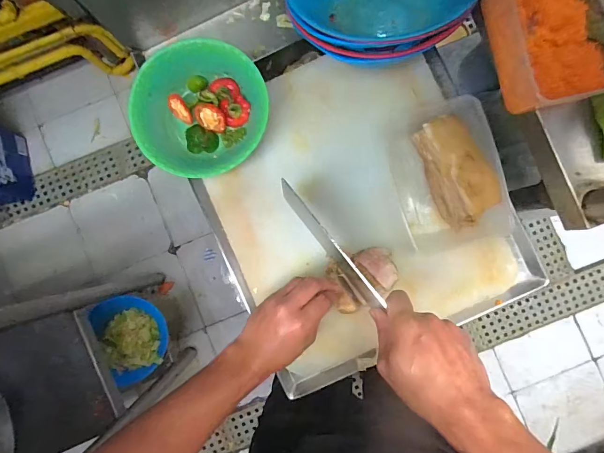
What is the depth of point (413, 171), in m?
0.422
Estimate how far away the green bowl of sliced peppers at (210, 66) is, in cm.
47.9
